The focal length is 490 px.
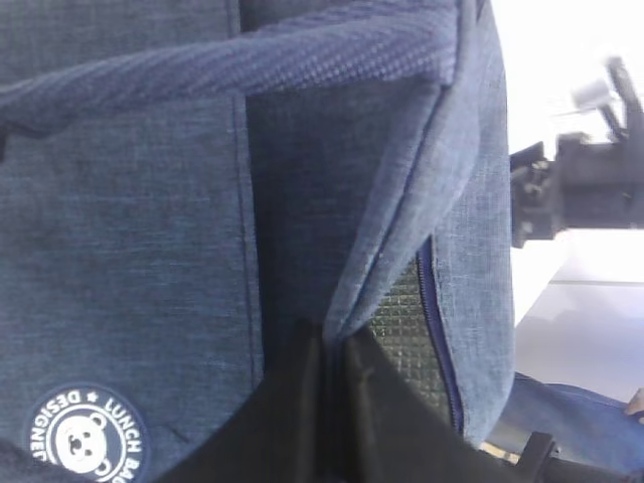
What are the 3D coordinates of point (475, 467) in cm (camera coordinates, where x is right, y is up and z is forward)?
(1.9, -3.0, 6.3)

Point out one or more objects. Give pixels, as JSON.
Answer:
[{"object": "bag", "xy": [122, 201]}]

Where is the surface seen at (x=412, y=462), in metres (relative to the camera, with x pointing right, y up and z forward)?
(0.012, -0.031, 0.065)

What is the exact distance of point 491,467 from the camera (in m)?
0.065

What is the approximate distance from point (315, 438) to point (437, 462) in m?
0.017

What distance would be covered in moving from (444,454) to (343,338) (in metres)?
0.039

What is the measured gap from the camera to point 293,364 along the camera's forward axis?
0.095m

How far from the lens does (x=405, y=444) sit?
0.070 m

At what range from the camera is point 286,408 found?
7.9cm

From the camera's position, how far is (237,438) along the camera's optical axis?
0.071 metres

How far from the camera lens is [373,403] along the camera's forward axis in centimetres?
8.1

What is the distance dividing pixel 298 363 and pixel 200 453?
29 mm

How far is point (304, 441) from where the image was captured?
71 millimetres

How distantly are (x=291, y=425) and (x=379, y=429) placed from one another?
0.043ft

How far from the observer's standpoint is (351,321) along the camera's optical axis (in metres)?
0.105
